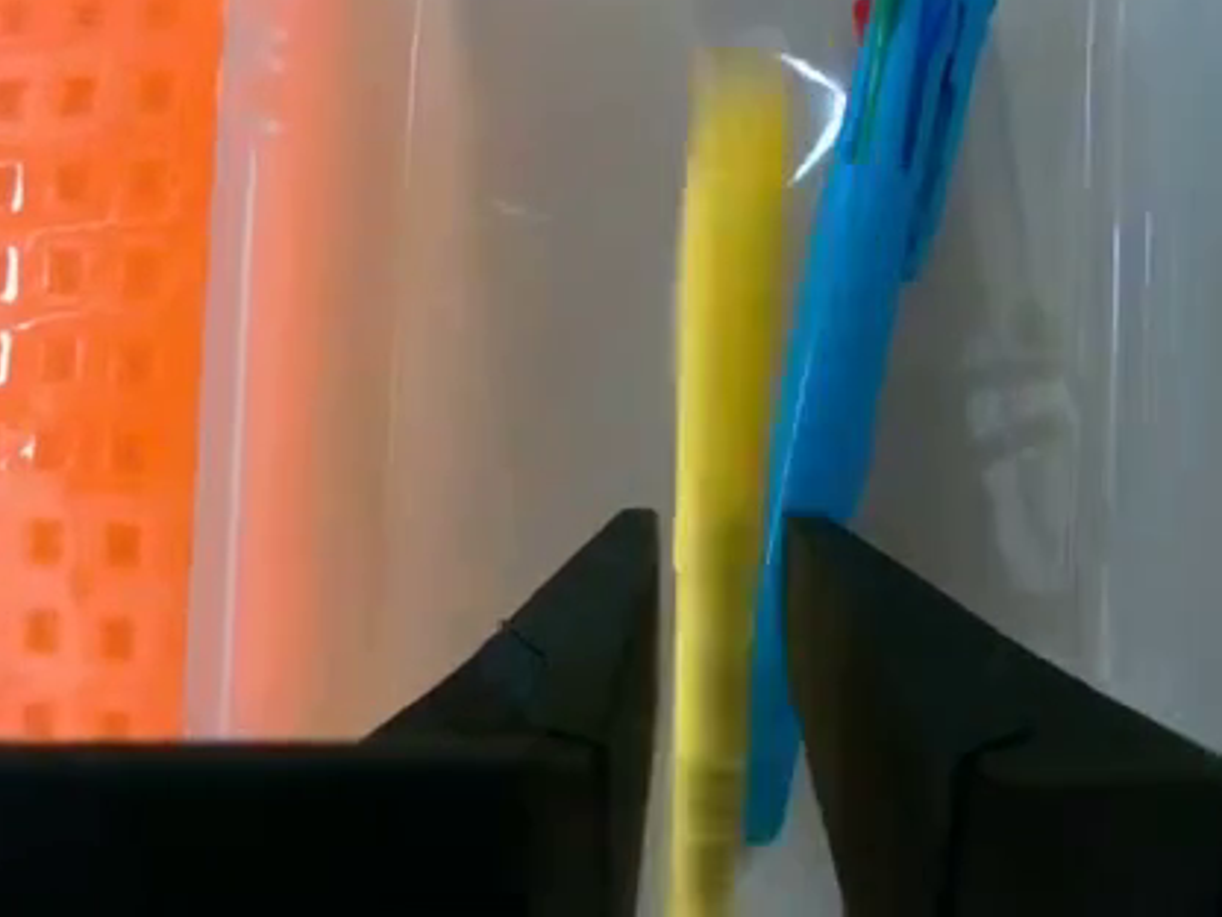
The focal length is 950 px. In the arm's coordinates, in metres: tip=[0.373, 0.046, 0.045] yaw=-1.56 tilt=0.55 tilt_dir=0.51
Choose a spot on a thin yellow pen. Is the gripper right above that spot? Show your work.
Thin yellow pen: at (729, 216)
Going straight down, the gripper lands at: (776, 553)
Error right in the picture ≈ -0.007 m
Error up in the picture ≈ 0.053 m
Picture right, in the arm's axes = (cos(yaw), sin(yaw)) = (cos(-1.56), sin(-1.56)) = (0.011, -1.000)
Picture up, in the arm's axes = (-sin(yaw), cos(yaw)) = (1.000, 0.011)
Move = error right · picture right + error up · picture up = -0.007 · (0.011, -1.000) + 0.053 · (1.000, 0.011) = (0.053, 0.008) m
Goal = tip + move = (0.373, 0.046) + (0.053, 0.008) = (0.426, 0.054) m
Distance to move = √(0.053² + 0.008²) = 0.054 m
Lined up (within 0.02 m)? 0.054 ≥ 0.02, so no
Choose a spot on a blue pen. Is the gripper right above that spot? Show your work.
Blue pen: at (885, 192)
Going straight down, the gripper lands at: (776, 553)
Error right in the picture ≈ 0.018 m
Error up in the picture ≈ 0.052 m
Picture right, in the arm's axes = (cos(yaw), sin(yaw)) = (cos(-1.56), sin(-1.56)) = (0.011, -1.000)
Picture up, in the arm's axes = (-sin(yaw), cos(yaw)) = (1.000, 0.011)
Move = error right · picture right + error up · picture up = 0.018 · (0.011, -1.000) + 0.052 · (1.000, 0.011) = (0.052, -0.017) m
Goal = tip + move = (0.373, 0.046) + (0.052, -0.017) = (0.425, 0.029) m
Distance to move = √(0.052² + (-0.017)²) = 0.055 m
Lined up (within 0.02 m)? 0.055 ≥ 0.02, so no
